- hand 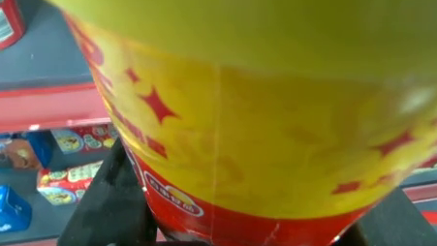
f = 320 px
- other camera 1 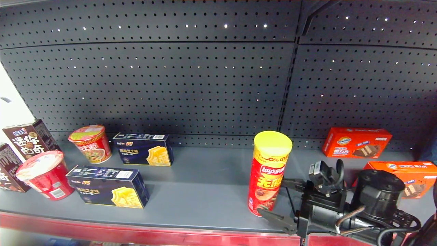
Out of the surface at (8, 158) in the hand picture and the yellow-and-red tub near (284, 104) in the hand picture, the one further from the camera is the surface at (8, 158) in the hand picture.
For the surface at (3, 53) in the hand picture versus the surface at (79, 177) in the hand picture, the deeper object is the surface at (79, 177) in the hand picture.
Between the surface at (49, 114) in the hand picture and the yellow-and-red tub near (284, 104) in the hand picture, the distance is 30.6 centimetres.
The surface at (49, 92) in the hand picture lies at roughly 28.6 centimetres from the camera.
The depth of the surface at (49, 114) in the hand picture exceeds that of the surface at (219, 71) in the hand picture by 25.7 centimetres.
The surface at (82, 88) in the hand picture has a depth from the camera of 29.1 centimetres.
